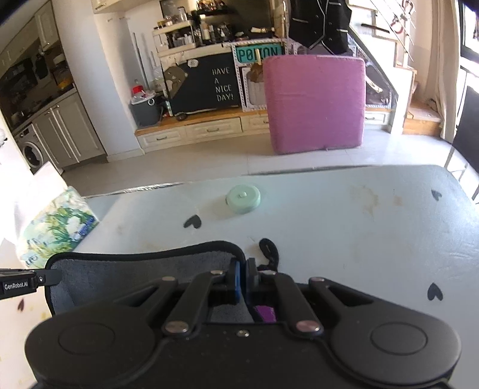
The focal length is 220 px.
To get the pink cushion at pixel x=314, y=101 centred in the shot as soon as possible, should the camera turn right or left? right
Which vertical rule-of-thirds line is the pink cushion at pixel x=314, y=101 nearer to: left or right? right
